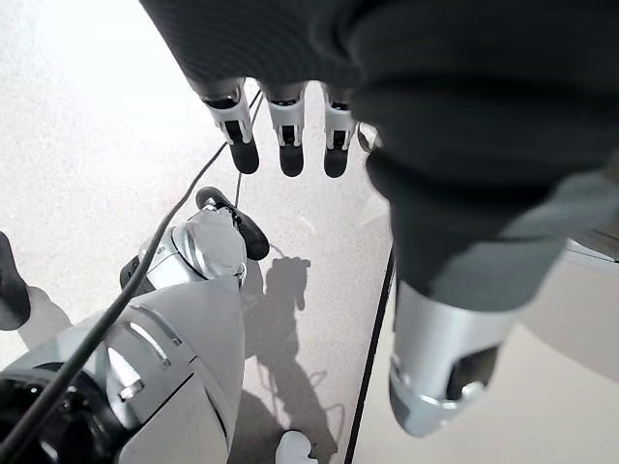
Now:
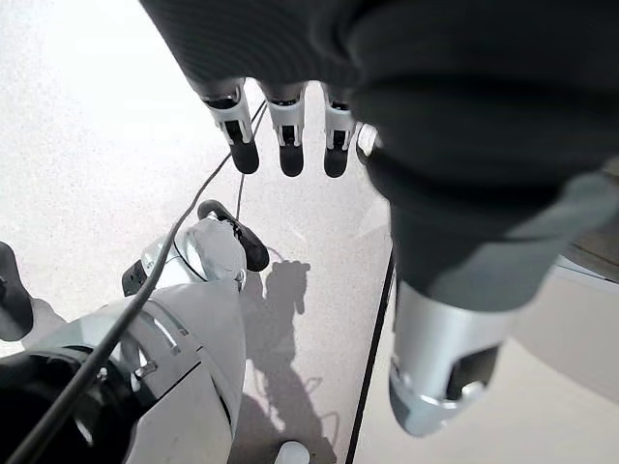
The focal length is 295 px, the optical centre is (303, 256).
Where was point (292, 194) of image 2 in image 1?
[293, 181]
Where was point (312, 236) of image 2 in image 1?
[313, 224]
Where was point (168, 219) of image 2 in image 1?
[165, 206]
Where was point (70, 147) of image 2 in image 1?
[64, 131]
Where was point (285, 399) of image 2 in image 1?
[289, 392]
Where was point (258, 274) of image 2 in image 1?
[258, 264]
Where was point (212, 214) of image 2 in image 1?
[210, 201]
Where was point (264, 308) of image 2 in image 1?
[265, 298]
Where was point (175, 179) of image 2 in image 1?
[173, 165]
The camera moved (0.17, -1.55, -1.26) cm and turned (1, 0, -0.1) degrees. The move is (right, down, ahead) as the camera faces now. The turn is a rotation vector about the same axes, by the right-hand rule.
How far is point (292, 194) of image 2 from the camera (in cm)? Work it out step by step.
In image 1: (293, 181)
Lens distortion: small
Without the rotation = (293, 181) rotated by (-1, 0, 0.1) degrees = (293, 186)
Shift in y = 186 - 194 = -8 px, too small to triangulate
Depth ≈ 74.3 cm
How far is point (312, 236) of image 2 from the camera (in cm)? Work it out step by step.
In image 1: (313, 224)
Lens distortion: small
Without the rotation = (313, 224) rotated by (-1, 0, 0.1) degrees = (313, 229)
Shift in y = 229 - 236 = -7 px, too small to triangulate
Depth ≈ 77.6 cm
